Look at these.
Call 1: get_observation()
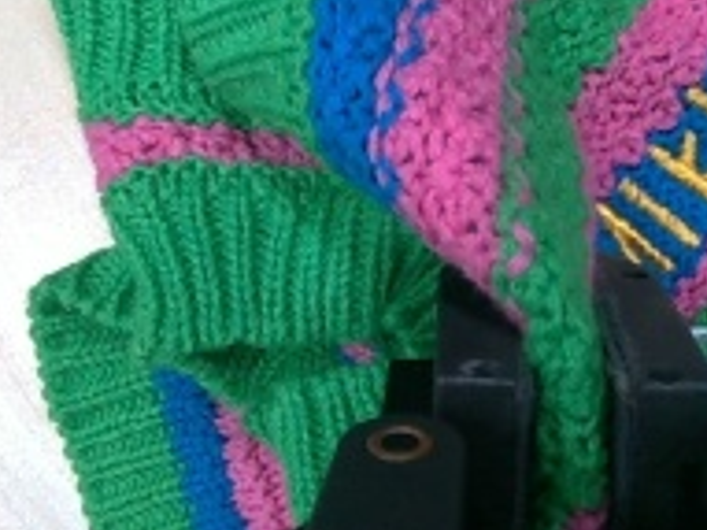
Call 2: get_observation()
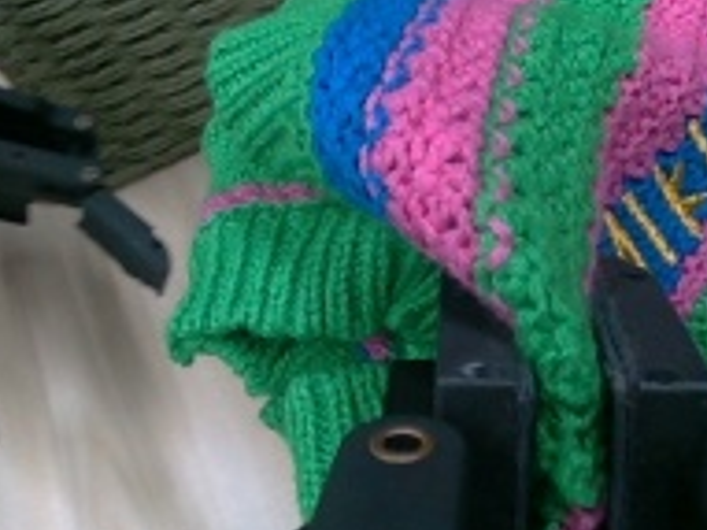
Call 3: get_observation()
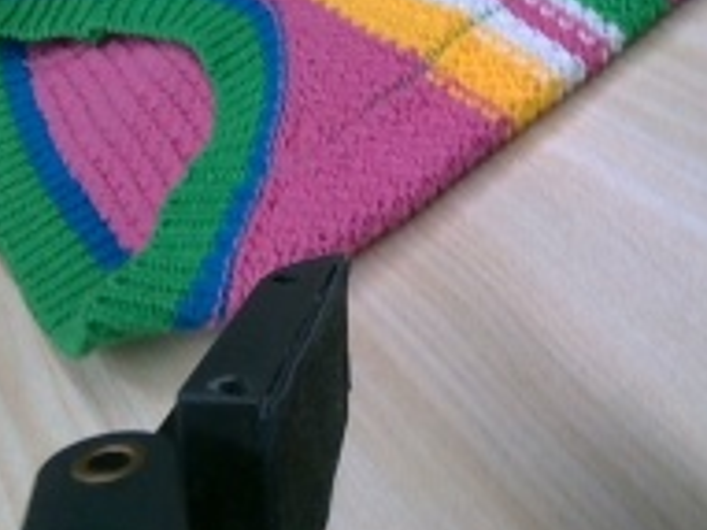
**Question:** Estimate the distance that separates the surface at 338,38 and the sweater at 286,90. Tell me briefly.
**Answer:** Close to 1.8 centimeters.

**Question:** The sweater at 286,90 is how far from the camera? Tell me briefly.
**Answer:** Close to 19.0 centimeters.

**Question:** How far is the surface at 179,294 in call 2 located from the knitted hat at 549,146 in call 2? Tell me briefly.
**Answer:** Roughly 29.6 centimeters.

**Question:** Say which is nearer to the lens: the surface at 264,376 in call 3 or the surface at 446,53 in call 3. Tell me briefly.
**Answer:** The surface at 264,376 in call 3 sits closer.

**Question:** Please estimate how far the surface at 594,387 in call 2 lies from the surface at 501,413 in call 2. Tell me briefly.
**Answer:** Just about 1.2 centimeters.

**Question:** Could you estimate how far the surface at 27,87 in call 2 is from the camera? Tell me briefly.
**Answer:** That's 35.6 centimeters.

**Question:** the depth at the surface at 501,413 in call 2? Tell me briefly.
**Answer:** I'd estimate 7.4 centimeters.

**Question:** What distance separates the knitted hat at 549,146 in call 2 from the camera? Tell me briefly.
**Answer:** Its depth is about 8.9 centimeters.

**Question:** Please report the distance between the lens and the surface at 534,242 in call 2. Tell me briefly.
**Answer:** It's 8.3 centimeters away.

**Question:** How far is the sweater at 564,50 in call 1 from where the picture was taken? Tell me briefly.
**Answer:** About 9.6 centimeters.

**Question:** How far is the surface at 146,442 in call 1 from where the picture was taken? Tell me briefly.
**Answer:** Roughly 10.3 centimeters.

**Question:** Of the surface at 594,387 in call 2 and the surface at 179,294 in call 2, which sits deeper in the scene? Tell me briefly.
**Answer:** The surface at 179,294 in call 2 is further away.

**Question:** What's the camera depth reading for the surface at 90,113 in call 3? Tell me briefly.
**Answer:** 22.1 centimeters, roughly.

